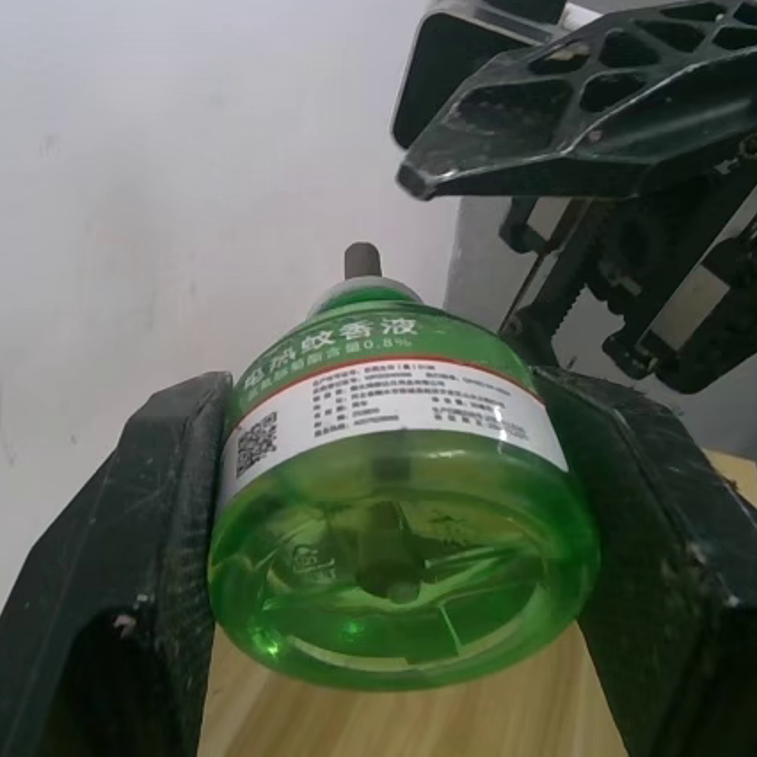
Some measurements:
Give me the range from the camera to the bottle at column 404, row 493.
Looks like 6.7 centimetres.
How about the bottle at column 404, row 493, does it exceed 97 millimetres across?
no
